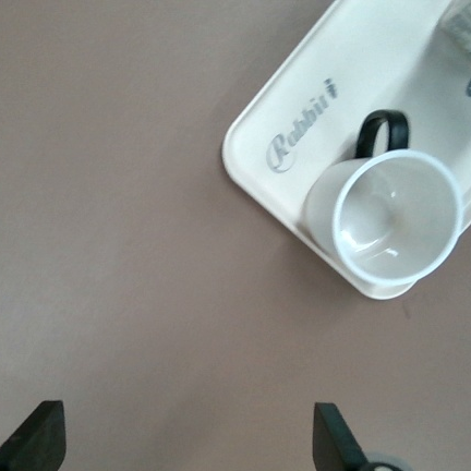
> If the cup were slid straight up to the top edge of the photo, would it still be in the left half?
no
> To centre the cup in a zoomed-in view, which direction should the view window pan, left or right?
right
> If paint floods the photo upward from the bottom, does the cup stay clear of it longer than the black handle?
no
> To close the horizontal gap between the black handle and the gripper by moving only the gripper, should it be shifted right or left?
right
